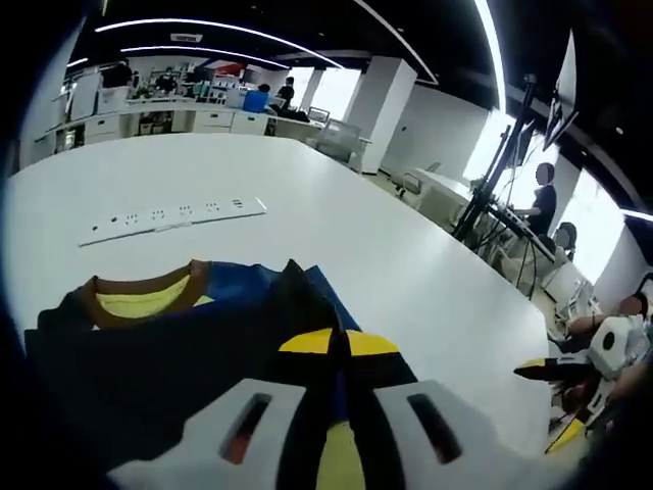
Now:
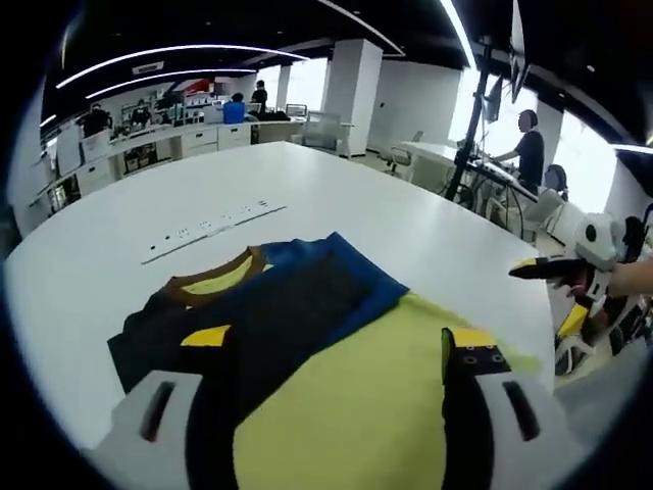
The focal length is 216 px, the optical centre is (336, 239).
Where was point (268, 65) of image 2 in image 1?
[302, 65]
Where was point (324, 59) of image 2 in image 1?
[358, 71]
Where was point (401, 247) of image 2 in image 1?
[401, 303]
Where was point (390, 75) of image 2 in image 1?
[419, 100]
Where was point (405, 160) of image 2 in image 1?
[415, 188]
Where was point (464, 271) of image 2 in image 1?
[473, 345]
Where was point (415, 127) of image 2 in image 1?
[433, 157]
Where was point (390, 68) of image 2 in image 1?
[420, 94]
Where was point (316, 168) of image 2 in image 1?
[321, 177]
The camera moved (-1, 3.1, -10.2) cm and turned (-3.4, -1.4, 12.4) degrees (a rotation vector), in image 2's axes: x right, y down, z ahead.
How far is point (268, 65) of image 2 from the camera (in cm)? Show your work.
Same point in image 1: (302, 65)
Lens distortion: too large to triangulate
Estimated depth ~ 508.5 cm
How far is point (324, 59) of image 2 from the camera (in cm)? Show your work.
Same point in image 1: (358, 71)
Lens distortion: too large to triangulate
Estimated depth ~ 416.1 cm
